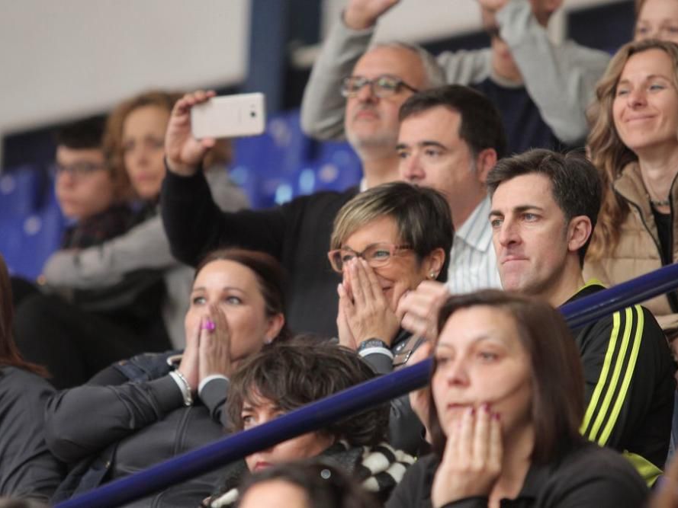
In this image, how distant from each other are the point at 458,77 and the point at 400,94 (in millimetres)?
783

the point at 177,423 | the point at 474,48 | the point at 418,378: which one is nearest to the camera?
the point at 418,378

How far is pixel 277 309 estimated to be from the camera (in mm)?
7192

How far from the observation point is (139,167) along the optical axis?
9.90 metres

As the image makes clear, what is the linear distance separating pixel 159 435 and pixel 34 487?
0.98 ft

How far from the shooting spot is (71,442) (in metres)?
6.73

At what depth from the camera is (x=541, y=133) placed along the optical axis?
8.64 m

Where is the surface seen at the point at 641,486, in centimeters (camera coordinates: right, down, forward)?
(42, 32, 449)

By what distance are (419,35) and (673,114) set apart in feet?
18.1

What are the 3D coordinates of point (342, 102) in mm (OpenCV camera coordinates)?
(9, -435, 9336)

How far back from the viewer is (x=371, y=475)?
18.1ft

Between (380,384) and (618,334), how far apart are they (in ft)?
2.46

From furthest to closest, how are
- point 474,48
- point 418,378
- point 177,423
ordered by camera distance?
point 474,48 > point 177,423 > point 418,378

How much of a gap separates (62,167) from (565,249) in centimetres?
452

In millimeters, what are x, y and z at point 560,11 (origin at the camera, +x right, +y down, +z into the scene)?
(792, -868, 11671)

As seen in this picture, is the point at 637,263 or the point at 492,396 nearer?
the point at 492,396

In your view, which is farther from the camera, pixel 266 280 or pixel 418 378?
pixel 266 280

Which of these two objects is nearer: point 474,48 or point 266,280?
point 266,280

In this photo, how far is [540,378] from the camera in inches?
181

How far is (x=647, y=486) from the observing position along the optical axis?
457 centimetres

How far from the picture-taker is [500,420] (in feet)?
15.2

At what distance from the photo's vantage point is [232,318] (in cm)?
704

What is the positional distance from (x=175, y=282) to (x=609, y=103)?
2.31 meters
